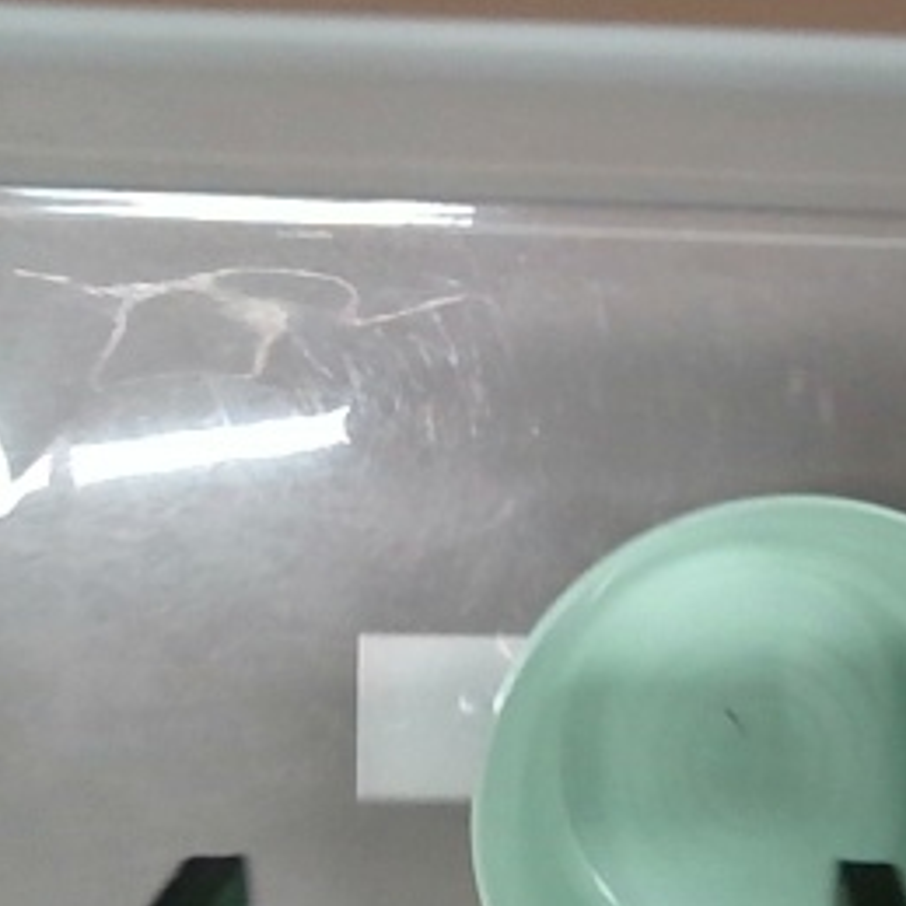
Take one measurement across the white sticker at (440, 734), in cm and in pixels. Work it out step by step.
Actual span ≈ 3.6 cm
Edge pixels: (440, 634), (440, 802)
Span in the image = 802 - 634 = 168 px
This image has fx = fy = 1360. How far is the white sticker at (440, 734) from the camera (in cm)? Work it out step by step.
Distance from the camera = focal length × actual span / span in the image = 1360 × 3.6 / 168 = 29.1 cm
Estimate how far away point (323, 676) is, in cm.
28.7
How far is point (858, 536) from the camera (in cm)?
27.4
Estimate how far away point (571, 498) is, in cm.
28.9
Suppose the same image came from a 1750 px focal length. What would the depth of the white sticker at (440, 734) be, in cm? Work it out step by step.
Distance from the camera = focal length × actual span / span in the image = 1750 × 3.6 / 168 = 37.5 cm
